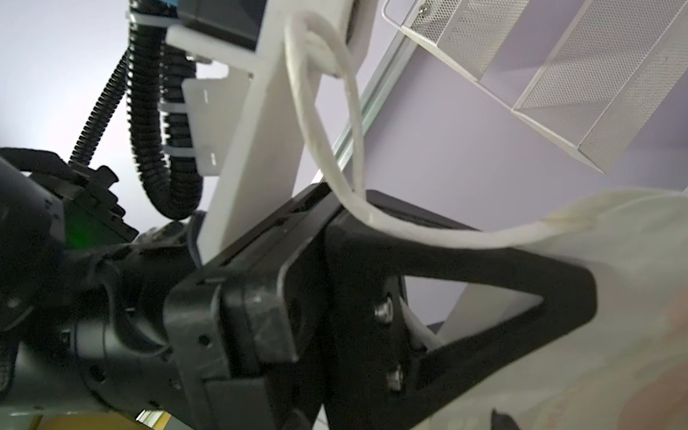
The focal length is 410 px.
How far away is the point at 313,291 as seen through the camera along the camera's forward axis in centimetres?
11.1

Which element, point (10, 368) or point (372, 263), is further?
point (10, 368)

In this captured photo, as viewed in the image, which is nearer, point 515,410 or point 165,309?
point 165,309

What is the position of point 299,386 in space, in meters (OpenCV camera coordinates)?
(-0.011, 0.043, 0.116)

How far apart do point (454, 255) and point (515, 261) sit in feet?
0.060

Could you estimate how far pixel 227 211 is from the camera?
0.117 meters

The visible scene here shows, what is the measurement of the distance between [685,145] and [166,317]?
617mm

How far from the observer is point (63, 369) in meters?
0.145

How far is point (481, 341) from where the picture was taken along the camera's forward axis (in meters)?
0.128

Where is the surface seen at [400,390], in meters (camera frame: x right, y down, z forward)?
(0.018, 0.050, 0.127)

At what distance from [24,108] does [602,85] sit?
0.793m

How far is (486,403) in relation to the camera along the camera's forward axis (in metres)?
0.152

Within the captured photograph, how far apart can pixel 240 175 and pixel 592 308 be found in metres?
0.107

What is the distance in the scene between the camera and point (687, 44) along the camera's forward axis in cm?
35.0

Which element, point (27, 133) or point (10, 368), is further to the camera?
point (27, 133)

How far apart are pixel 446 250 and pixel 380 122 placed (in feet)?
1.518

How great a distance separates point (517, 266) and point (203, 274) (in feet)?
0.277

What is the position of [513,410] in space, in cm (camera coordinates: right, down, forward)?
(6.6, 7.1, 15.6)

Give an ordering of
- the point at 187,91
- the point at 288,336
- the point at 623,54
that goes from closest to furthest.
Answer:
the point at 288,336, the point at 187,91, the point at 623,54

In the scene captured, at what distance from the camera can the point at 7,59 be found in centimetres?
63.6

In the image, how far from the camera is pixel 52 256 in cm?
13.7

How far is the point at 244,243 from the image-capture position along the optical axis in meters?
0.121

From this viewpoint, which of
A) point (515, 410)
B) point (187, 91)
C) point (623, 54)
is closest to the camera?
point (187, 91)
